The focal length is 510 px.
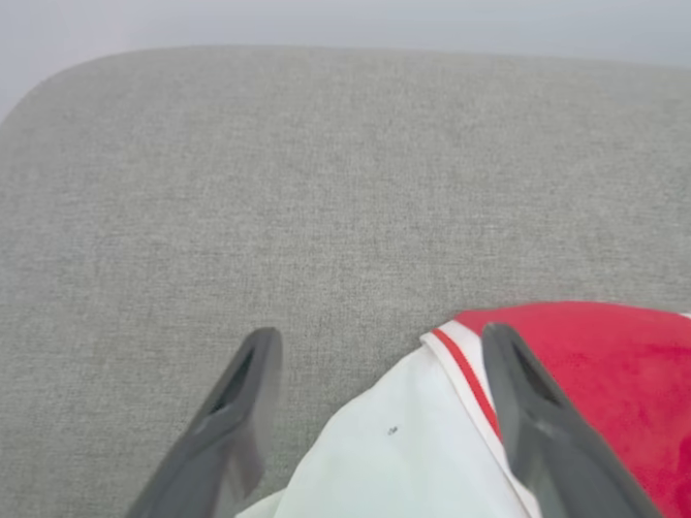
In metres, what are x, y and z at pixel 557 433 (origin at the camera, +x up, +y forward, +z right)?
(-0.025, 0.071, 0.031)

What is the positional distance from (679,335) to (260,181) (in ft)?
0.669

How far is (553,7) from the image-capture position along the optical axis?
398 millimetres

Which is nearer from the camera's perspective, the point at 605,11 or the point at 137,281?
the point at 137,281

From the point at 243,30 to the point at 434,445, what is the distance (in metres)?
0.396

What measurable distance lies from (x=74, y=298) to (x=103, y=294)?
1.4 centimetres

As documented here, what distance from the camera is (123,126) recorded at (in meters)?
0.307

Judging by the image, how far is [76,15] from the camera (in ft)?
1.485

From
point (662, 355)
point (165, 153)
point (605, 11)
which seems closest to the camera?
point (662, 355)

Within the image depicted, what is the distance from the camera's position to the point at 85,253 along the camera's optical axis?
25.7cm

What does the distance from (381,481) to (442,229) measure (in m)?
0.116

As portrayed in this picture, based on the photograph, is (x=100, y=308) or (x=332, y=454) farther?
(x=100, y=308)

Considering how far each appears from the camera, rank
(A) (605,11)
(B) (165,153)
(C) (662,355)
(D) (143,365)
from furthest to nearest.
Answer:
(A) (605,11) > (B) (165,153) > (D) (143,365) > (C) (662,355)

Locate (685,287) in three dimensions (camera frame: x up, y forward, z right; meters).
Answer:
(-0.012, 0.208, 0.148)

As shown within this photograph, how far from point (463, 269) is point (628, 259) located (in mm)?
75

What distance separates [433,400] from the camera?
0.187 m

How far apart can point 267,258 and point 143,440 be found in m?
0.092

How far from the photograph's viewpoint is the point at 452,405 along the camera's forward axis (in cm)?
18.2

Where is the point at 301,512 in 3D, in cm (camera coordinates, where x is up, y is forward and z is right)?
(-9.0, 17.9, -1.6)

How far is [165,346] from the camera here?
0.737 feet

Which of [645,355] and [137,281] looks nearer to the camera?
[645,355]

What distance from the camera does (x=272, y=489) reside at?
0.609 ft

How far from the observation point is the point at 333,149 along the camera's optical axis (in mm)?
276
